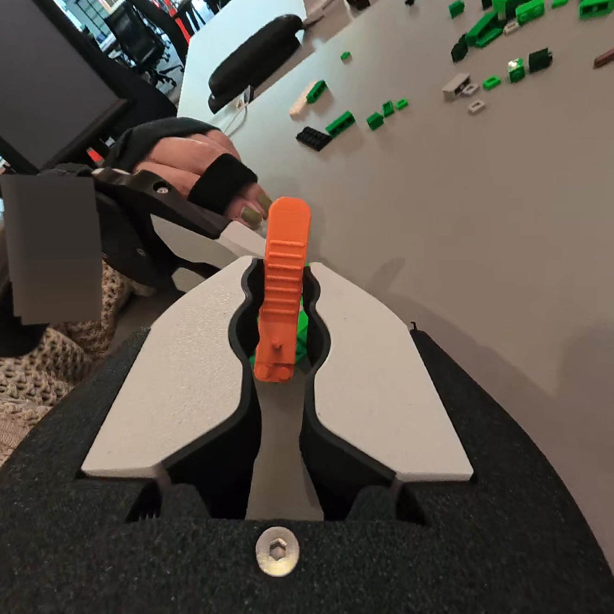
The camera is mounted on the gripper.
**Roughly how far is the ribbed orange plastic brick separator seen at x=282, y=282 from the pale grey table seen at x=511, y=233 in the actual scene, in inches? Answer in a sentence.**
A straight line from the ribbed orange plastic brick separator seen at x=282, y=282 to the pale grey table seen at x=511, y=233 would be 4.6 inches long.

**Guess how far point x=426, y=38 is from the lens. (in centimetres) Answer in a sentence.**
Along the camera's viewing axis, point x=426, y=38 is 32.8 centimetres out.

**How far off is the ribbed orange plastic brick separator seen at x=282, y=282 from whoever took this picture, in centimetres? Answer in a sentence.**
The z-distance from the camera to the ribbed orange plastic brick separator seen at x=282, y=282 is 14.2 centimetres.

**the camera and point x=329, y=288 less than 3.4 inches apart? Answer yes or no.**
no

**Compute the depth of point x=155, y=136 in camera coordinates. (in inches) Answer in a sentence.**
Looking through the camera, point x=155, y=136 is about 8.2 inches away.

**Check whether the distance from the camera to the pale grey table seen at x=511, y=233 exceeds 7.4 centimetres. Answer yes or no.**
yes

